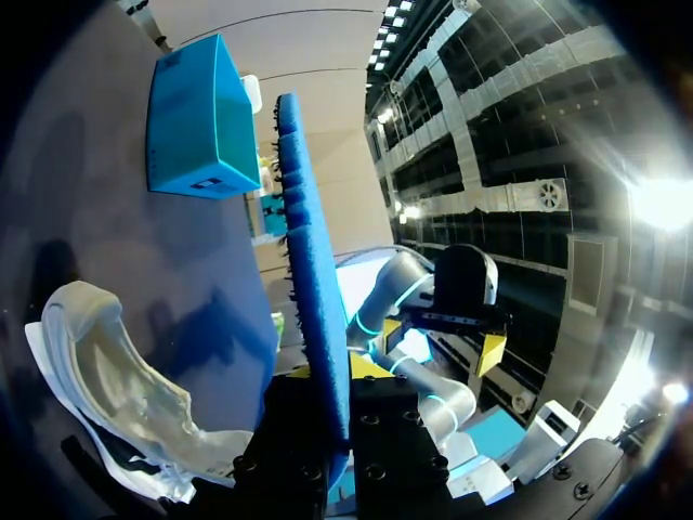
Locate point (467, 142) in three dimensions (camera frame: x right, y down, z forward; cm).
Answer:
(257.5, -257.7, 379.9)

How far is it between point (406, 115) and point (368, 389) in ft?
22.413

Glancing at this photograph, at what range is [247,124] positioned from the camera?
0.566 meters

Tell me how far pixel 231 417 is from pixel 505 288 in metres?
5.600

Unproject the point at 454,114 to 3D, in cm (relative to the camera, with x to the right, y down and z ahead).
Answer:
(237.0, -325.9, 373.5)

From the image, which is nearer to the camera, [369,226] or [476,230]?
[369,226]

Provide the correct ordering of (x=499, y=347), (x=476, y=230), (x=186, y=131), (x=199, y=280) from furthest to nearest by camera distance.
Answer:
(x=476, y=230), (x=199, y=280), (x=186, y=131), (x=499, y=347)

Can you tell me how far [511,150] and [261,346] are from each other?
4.809 metres

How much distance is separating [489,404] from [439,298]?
22.369 ft

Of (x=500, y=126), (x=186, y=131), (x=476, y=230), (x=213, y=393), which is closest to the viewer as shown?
(x=186, y=131)

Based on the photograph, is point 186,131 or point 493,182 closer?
point 186,131

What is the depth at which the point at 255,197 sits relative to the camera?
1.581 m

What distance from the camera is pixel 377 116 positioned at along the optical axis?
596.4 cm

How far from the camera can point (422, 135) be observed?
4923 mm

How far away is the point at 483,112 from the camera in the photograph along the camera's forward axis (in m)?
3.076

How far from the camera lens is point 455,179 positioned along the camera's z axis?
4.597 meters

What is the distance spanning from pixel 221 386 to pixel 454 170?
5632 millimetres

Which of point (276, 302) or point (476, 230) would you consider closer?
point (276, 302)

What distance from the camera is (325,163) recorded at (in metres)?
2.393

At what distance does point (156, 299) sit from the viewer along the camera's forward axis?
25.9cm

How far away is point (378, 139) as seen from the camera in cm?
621.6

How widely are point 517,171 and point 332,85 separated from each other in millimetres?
3572

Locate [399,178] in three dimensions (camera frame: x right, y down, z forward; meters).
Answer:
(1.679, -2.678, 6.553)
